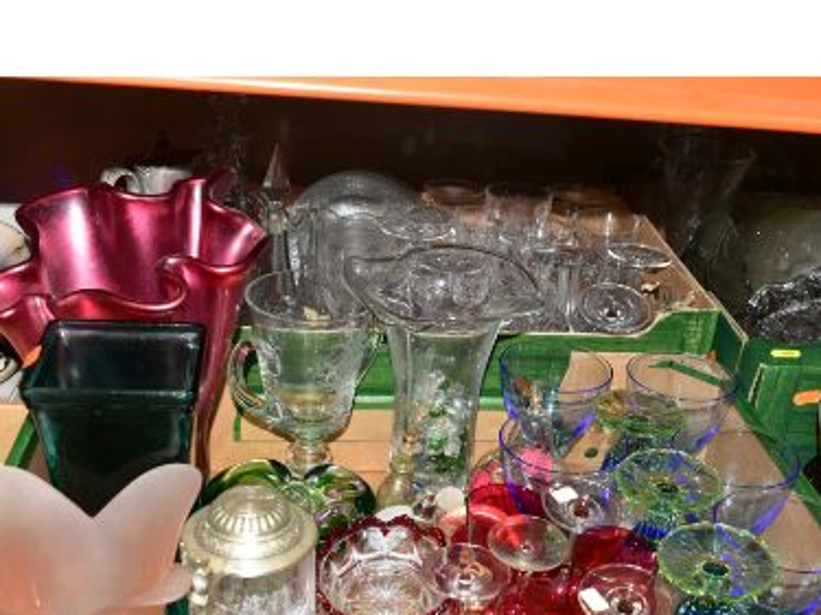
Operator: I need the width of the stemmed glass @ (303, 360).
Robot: Maybe 0.11 metres.
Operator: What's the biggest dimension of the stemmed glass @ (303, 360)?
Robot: That's around 0.17 metres.
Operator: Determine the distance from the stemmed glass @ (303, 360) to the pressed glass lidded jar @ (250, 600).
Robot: 0.22 metres or so.
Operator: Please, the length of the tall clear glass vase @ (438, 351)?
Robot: I make the tall clear glass vase @ (438, 351) about 0.21 metres.
